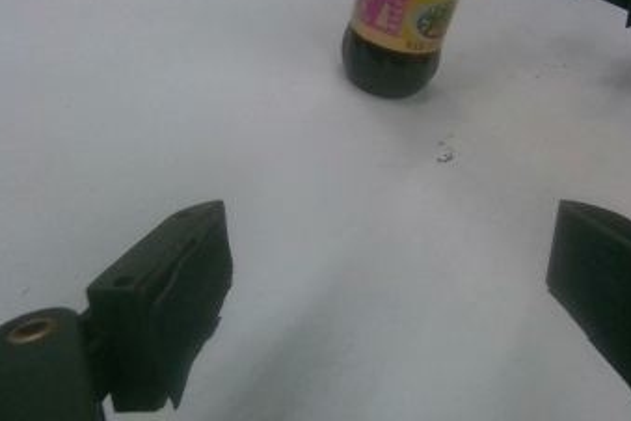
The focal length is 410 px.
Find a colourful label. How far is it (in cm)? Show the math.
Location: (406, 2)
Edge pixels: (354, 13), (451, 13)
Span in pixels = 451 − 354 = 97 px
Real span ≈ 5.6 cm
Distance = focal length × real span ÷ span in pixels = 410 × 5.6 ÷ 97 = 23.7 cm
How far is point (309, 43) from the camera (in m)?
0.299
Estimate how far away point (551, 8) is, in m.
0.450
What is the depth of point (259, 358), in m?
0.146
